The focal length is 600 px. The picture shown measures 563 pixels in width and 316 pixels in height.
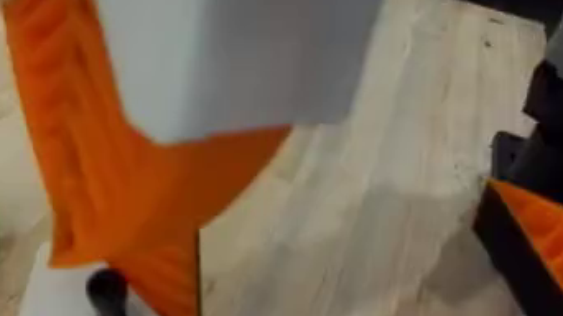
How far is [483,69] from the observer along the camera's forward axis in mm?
749

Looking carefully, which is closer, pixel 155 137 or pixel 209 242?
pixel 155 137

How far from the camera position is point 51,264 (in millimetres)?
136

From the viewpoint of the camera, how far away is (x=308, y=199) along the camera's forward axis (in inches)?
18.30

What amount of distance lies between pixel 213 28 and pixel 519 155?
0.49 meters

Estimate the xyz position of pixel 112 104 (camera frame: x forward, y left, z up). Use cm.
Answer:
(10.9, 3.2, 1.0)

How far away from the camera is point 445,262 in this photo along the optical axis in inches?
17.52

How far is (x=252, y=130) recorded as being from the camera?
0.10 metres

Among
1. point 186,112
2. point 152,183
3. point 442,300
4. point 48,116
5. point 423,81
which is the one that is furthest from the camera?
point 423,81

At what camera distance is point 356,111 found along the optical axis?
1.953ft

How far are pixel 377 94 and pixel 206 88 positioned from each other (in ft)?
1.85

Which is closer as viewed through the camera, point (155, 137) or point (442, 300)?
point (155, 137)

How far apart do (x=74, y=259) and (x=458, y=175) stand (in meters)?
0.46

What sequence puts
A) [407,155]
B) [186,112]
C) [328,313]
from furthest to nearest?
1. [407,155]
2. [328,313]
3. [186,112]

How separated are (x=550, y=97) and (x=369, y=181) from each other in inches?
5.55

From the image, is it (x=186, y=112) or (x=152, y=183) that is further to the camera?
(x=152, y=183)

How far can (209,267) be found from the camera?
381 millimetres

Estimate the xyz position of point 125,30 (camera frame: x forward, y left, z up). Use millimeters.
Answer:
(88, 23, 19)

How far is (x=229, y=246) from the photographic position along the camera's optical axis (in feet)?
1.31

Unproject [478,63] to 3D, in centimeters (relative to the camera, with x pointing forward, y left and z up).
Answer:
(76.4, -23.3, 11.3)

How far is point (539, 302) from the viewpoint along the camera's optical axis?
0.384ft

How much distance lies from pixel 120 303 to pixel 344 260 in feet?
1.00

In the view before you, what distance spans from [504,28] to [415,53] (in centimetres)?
21.0
